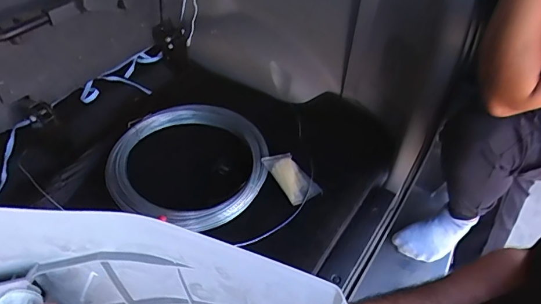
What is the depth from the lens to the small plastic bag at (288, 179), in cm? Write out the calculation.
Edge pixels: (275, 155), (307, 200)
True size across the view ≈ 14.2 cm
Apparent size = √((307 − 275)² + (200 − 155)²) = 55 px
Focal length ≈ 410 px
Depth = focal length × true size ÷ apparent size = 410 × 14.2 ÷ 55 = 105.9 cm
